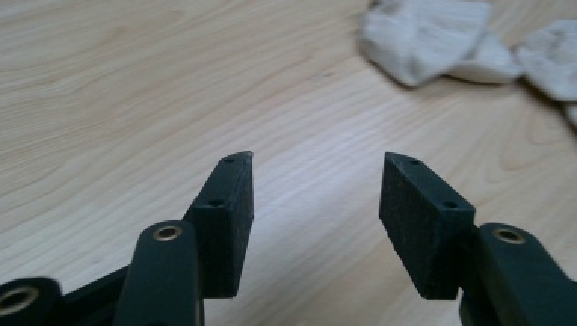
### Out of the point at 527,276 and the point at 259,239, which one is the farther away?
The point at 259,239, it's more distant.

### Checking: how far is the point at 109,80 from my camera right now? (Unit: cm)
19.1 cm from the camera.

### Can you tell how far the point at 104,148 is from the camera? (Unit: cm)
It's 16.3 cm away.

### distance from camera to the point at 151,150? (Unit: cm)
I'd say 16.5 cm.

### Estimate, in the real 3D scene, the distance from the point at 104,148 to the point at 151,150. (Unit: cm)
It's about 2.3 cm.

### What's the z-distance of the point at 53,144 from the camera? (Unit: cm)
Maybe 16.3 cm.

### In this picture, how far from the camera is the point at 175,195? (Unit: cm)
15.1 cm, roughly.

